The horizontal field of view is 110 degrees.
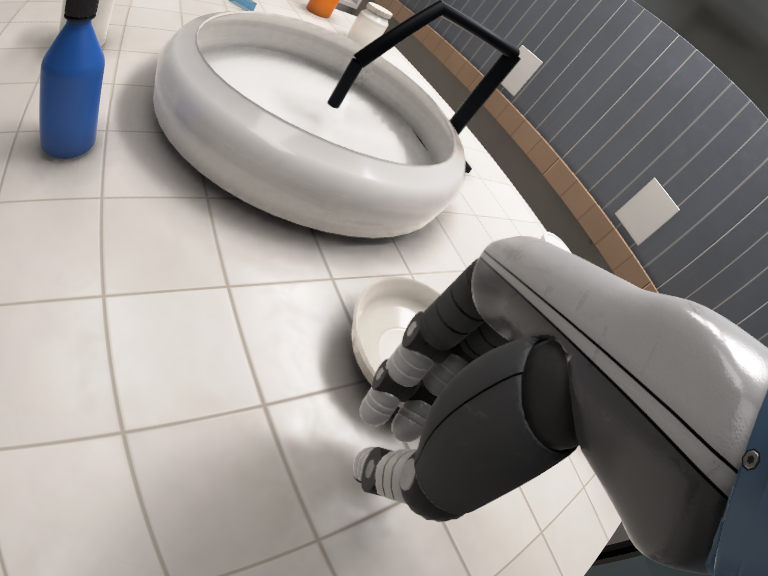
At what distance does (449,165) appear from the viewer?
1.456 feet

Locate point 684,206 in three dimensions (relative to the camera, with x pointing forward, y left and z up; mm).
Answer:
(719, -686, 186)

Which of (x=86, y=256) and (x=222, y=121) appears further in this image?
(x=222, y=121)

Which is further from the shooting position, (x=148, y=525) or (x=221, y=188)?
(x=221, y=188)

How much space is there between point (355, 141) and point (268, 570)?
490 millimetres

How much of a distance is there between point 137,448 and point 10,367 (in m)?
0.102

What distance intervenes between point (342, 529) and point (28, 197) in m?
0.358

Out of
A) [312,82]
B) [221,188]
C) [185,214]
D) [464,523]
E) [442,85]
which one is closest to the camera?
[464,523]

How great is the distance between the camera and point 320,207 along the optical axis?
0.348 meters

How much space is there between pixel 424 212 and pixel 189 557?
0.366 m

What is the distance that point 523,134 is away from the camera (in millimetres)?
1025

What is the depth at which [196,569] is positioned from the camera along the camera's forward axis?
17.3 centimetres

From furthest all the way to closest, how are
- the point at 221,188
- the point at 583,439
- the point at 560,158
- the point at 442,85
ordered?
1. the point at 442,85
2. the point at 560,158
3. the point at 221,188
4. the point at 583,439

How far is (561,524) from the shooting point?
32.8 centimetres

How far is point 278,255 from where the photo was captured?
0.347 m

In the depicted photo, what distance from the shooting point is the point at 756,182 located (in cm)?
57.4

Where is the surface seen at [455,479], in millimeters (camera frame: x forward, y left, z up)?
(112, -22, -59)

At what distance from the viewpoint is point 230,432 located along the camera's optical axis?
23.7cm

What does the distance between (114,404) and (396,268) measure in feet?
0.981

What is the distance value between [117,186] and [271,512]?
0.961 feet

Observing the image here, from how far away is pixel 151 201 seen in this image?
0.303 m

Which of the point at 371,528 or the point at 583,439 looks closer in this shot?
the point at 583,439

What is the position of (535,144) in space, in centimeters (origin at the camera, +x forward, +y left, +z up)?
(100.0, -41.8, 39.6)
